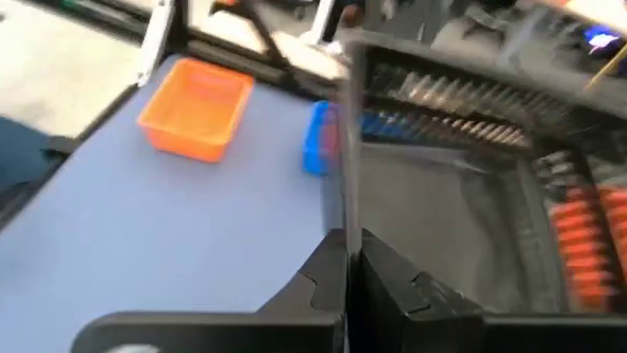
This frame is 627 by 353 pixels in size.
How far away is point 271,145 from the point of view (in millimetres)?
525

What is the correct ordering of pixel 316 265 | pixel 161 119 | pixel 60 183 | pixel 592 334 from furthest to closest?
pixel 161 119, pixel 60 183, pixel 316 265, pixel 592 334

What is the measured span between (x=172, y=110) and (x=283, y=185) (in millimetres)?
194

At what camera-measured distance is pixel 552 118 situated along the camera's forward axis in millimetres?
186

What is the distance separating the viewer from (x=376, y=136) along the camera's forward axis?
7.15 inches

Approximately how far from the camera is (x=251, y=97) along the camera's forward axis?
0.578 meters

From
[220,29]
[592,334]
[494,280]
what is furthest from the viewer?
[220,29]

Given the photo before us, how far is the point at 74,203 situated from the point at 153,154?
10.8 centimetres

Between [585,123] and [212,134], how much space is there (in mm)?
428

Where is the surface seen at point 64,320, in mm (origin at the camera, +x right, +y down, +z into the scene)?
(-231, 133, 312)

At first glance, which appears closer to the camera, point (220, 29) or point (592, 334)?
point (592, 334)

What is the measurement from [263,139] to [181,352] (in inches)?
19.68

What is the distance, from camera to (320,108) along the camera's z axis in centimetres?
55.8

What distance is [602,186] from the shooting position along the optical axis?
0.638 feet

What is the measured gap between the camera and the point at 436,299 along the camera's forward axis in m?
0.062

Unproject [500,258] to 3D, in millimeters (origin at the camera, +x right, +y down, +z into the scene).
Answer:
(103, 45, 188)

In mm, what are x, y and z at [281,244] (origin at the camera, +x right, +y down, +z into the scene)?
(-40, 84, 427)

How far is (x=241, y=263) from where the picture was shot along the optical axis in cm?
39.6

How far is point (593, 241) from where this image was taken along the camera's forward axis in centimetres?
19.2

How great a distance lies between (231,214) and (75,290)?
0.577ft

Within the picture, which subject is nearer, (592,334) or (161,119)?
(592,334)

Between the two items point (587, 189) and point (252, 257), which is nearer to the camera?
point (587, 189)

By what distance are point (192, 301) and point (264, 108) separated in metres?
0.325
